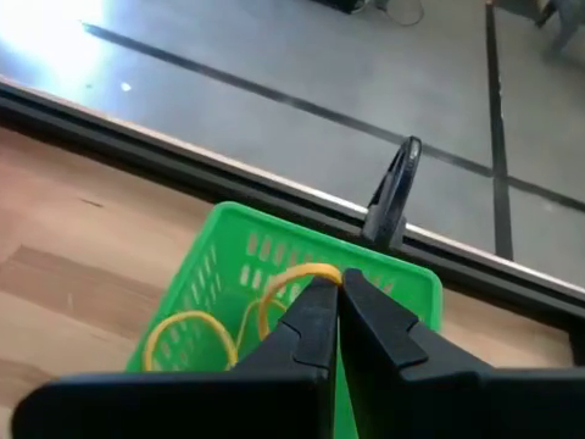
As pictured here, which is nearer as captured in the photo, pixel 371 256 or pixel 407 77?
pixel 371 256

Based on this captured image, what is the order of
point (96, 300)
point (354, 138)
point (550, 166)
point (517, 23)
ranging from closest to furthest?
point (96, 300) → point (354, 138) → point (550, 166) → point (517, 23)

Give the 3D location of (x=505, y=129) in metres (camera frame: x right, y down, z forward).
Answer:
(1.103, -0.464, 2.011)

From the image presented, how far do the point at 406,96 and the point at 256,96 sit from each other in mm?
789

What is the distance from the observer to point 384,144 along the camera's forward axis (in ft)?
5.676

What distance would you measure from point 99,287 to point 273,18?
2317 mm

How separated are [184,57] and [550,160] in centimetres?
183.8

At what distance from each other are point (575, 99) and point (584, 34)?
905mm

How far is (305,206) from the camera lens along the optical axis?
25.7 centimetres

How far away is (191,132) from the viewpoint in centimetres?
153.5

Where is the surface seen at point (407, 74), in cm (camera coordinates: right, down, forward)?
(63.2, -79.2, 214.9)

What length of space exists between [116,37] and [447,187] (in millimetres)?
1628

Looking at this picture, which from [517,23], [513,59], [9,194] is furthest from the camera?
[517,23]

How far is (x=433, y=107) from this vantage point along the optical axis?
199.5cm

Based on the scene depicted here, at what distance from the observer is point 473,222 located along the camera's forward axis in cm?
154.2

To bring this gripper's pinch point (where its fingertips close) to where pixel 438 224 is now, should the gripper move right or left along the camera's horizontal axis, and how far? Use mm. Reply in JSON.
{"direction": "right", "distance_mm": 542}

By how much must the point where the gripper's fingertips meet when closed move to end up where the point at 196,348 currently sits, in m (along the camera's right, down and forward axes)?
(-0.060, 0.044, 0.084)

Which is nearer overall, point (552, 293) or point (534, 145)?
point (552, 293)

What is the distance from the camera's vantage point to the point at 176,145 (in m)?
0.260

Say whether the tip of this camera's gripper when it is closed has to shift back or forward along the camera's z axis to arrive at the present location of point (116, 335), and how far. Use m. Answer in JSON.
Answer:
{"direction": "forward", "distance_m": 0.090}

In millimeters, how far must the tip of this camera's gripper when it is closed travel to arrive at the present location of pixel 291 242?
83

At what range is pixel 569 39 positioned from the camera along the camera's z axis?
261.5cm

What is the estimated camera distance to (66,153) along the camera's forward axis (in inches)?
10.27

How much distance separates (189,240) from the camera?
9.46 inches

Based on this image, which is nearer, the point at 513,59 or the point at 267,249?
the point at 267,249

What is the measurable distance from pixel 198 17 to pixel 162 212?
2135 millimetres

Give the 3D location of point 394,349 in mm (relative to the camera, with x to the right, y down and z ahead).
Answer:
(16, 21, 63)
